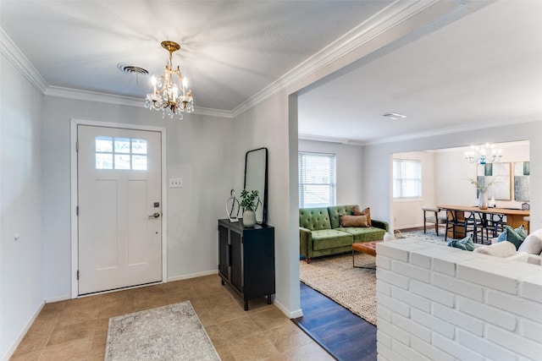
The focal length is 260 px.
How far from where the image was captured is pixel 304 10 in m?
1.69

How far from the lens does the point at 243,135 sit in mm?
3764

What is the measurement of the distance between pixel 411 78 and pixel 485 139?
3.11 meters

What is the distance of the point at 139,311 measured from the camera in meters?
2.81

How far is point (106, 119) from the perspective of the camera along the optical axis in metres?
3.31

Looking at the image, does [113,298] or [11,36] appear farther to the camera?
[113,298]

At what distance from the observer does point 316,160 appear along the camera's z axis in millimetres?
6305

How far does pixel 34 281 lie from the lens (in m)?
2.71

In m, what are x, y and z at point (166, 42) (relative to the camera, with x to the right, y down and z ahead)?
(-0.81, -1.07, 2.04)

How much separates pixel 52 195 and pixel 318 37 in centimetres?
330

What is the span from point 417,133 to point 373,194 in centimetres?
189

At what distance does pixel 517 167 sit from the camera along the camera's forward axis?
6.91 meters

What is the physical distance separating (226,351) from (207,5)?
254cm

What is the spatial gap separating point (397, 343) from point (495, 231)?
6303mm

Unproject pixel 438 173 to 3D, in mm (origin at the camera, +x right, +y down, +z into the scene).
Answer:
(5333, -216, 8391)

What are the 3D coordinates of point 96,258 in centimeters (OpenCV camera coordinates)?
(-215, 96, 324)

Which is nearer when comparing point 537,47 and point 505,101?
point 537,47

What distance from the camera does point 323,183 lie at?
6391 mm

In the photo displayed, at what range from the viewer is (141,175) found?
3.47 m

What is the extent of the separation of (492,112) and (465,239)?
2.80m

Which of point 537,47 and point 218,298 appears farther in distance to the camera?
point 218,298

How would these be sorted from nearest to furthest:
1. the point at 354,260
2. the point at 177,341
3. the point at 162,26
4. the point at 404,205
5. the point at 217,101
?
the point at 162,26 < the point at 177,341 < the point at 217,101 < the point at 354,260 < the point at 404,205

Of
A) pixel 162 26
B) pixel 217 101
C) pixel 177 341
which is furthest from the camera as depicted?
pixel 217 101
